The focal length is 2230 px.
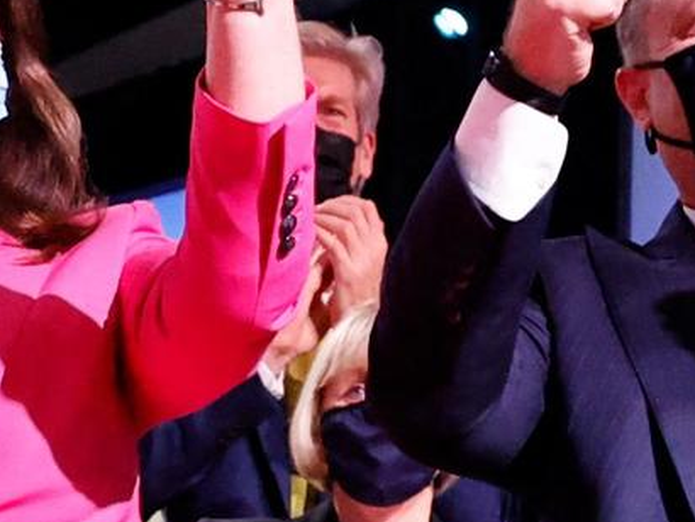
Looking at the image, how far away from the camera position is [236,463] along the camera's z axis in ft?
12.2

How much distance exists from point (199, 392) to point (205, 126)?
228 mm

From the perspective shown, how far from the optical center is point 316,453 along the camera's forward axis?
3405 millimetres

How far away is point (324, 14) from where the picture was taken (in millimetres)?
9623

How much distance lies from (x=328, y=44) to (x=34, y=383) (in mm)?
2346

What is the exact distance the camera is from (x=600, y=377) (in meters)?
1.94

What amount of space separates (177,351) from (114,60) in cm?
944

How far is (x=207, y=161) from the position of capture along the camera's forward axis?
180cm

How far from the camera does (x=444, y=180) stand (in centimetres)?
182

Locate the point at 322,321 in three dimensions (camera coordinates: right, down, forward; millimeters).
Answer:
(-42, 104, 3853)

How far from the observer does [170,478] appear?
311 cm

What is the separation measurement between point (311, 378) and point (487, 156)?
166 cm

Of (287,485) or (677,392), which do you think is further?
(287,485)

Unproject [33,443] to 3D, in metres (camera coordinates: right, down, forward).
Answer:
(-0.26, 0.15, 1.82)

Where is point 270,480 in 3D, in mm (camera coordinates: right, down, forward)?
(-129, 367, 3725)

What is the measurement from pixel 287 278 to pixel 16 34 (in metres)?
0.44

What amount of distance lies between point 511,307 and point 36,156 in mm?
528

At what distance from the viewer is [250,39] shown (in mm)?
1800

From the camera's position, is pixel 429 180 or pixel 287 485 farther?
pixel 287 485

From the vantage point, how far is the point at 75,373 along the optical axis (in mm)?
1865

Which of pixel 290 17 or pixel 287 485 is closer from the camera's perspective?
pixel 290 17
